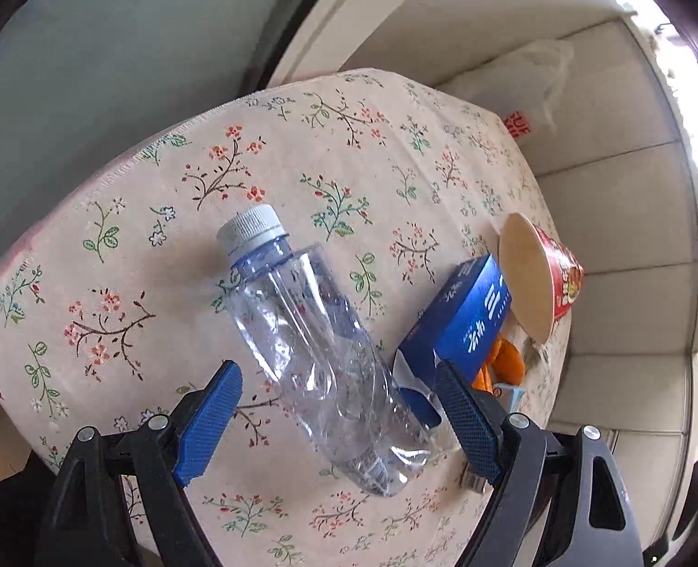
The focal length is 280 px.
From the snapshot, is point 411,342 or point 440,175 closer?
point 411,342

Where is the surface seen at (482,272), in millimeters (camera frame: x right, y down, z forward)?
(103, -9, 204)

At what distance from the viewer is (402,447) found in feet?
0.462

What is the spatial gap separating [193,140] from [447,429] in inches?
10.40

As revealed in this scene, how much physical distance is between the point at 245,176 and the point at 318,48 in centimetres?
11.6

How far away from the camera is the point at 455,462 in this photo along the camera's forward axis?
234mm

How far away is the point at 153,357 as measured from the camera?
11.9 cm

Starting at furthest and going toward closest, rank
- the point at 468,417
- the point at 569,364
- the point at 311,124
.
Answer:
1. the point at 569,364
2. the point at 311,124
3. the point at 468,417

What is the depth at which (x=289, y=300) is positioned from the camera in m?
0.124

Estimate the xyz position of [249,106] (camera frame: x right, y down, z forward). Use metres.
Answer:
(-0.066, -0.120, 0.157)

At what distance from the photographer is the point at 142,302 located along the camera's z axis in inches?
4.69

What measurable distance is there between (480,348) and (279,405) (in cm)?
14.8

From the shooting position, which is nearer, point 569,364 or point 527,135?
point 527,135

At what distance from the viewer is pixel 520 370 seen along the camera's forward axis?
261 millimetres

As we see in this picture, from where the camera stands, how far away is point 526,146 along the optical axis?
0.758 m

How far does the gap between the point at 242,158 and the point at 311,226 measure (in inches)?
2.44

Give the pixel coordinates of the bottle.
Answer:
(312,349)

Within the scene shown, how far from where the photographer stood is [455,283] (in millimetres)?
221
